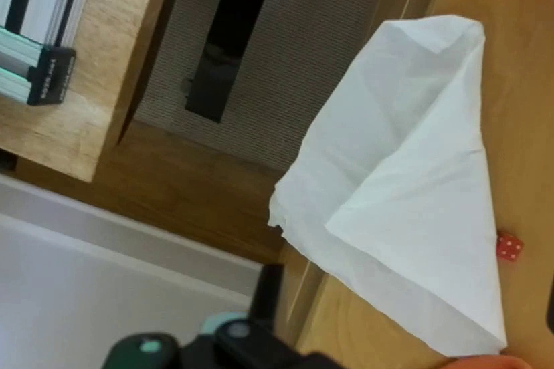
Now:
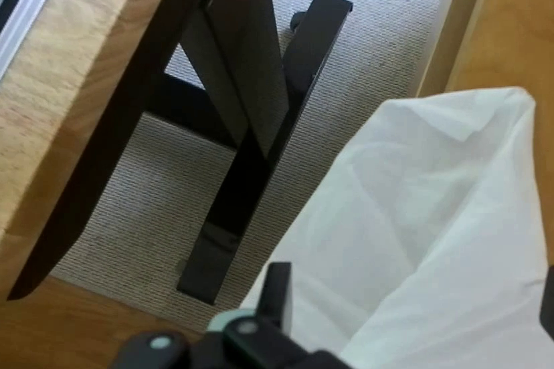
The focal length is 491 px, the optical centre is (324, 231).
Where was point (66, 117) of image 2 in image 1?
[144, 17]
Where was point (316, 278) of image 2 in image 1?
[336, 148]
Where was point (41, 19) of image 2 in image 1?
out of view
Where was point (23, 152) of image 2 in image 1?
[116, 46]
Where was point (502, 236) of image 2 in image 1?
[453, 127]
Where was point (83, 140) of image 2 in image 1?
[151, 29]
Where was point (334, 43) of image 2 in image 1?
out of view
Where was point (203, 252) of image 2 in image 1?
[206, 73]
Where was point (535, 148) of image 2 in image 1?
[487, 56]
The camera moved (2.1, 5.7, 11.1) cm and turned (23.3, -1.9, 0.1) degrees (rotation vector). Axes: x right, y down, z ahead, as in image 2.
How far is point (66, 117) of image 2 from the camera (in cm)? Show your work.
Match in image 1: (144, 17)
Lens distortion: small
With the camera's turn undone = (144, 17) rotated by (-23.3, 1.9, -0.1) degrees = (176, 230)
Disparity in y = 230 - 117 = 113 px
Pixels from centre = 230 - 231 = -1 px
Depth = (focal length * move down - pixels from centre * move ahead) / disparity = (491 * 5.7 - (-1) * 11.1) / 113 = (2798.7 - (-11.1)) / 113 = 2809.8 / 113 = 24.9 cm
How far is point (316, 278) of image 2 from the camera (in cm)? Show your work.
Match in image 1: (336, 148)
Lens distortion: small
With the camera's turn undone = (336, 148) rotated by (-23.3, 1.9, -0.1) degrees = (353, 351)
Disparity in y = 351 - 278 = 73 px
Pixels from centre = 351 - 231 = 120 px
Depth = (focal length * move down - pixels from centre * move ahead) / disparity = (491 * 5.7 - 120 * 11.1) / 73 = (2798.7 - 1332) / 73 = 1466.7 / 73 = 20.1 cm
